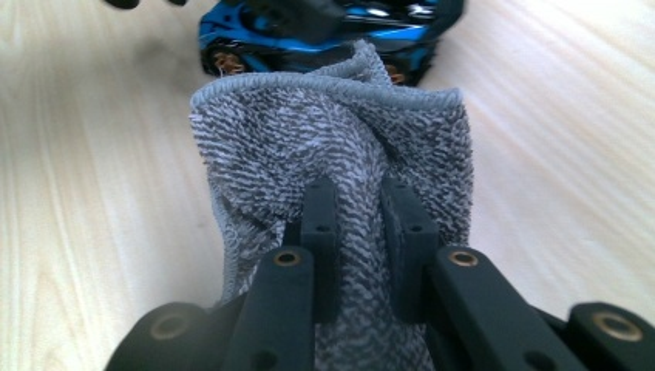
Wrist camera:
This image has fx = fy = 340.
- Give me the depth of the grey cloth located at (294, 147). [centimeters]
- 8.8 centimeters
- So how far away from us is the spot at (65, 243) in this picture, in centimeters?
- 16.8 centimeters
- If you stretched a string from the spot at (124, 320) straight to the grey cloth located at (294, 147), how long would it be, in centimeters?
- 12.0 centimeters
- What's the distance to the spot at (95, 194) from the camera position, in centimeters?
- 17.9 centimeters
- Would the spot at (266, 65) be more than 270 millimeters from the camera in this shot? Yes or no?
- no
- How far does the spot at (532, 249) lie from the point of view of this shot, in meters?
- 0.131 meters
